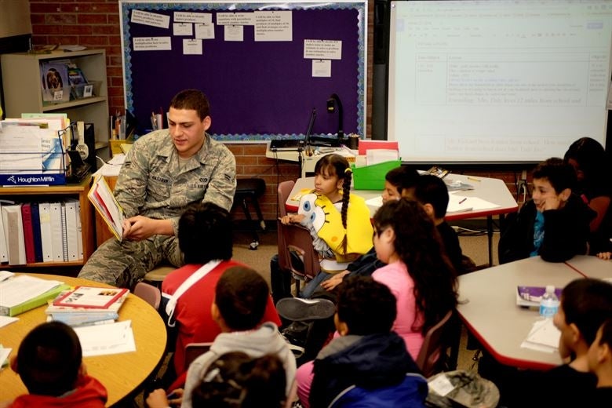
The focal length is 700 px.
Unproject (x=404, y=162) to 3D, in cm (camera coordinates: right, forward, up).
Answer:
(78, 555, 33)

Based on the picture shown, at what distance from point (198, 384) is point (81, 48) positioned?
4.25 m

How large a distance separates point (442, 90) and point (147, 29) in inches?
92.8

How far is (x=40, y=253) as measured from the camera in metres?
3.78

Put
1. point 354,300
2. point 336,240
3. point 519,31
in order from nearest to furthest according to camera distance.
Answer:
point 354,300
point 336,240
point 519,31

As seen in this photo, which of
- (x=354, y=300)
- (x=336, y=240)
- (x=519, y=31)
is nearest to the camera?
(x=354, y=300)

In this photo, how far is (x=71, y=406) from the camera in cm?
176

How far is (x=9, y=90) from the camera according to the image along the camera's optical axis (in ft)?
15.6

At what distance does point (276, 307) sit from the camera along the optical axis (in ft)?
8.83

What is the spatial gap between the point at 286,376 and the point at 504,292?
1.10 meters

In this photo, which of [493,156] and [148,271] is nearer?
[148,271]

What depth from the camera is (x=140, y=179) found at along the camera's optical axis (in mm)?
3568

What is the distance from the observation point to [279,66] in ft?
18.2

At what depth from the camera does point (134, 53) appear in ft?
18.1

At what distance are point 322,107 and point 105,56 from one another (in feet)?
5.76

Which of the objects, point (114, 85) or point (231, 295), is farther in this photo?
point (114, 85)

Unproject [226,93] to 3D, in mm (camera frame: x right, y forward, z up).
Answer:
(-638, 5582, 882)

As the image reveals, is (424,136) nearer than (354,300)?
No

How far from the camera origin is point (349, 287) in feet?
6.64

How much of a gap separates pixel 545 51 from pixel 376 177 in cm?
219

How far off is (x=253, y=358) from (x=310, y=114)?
413 cm

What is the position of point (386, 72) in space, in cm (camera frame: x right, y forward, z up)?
(62, 541, 102)

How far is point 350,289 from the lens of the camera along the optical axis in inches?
79.4
